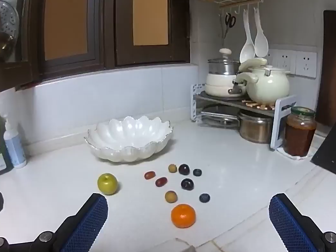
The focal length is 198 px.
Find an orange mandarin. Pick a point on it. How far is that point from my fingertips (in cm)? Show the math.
Where the fingertips would meet: at (190, 190), depth: about 12.9 cm
Orange mandarin: at (183, 216), depth: about 32.3 cm
Forward = object depth - fingertip depth = 32.3 - 12.9 = 19.4 cm
Right of the fingertips: about -1.0 cm
Down from the fingertips: about 10.3 cm
Total distance = sqrt(forward^2 + right^2 + down^2) = sqrt(19.4^2 + (-1.0)^2 + 10.3^2) = 22.0 cm
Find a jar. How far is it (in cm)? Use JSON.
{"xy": [299, 131], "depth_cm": 52.5}
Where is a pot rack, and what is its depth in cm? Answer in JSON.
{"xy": [236, 105], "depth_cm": 67.0}
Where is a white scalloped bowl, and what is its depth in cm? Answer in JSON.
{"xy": [129, 139], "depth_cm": 68.4}
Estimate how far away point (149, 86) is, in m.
0.78
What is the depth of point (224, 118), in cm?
73.9
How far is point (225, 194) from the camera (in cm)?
42.0
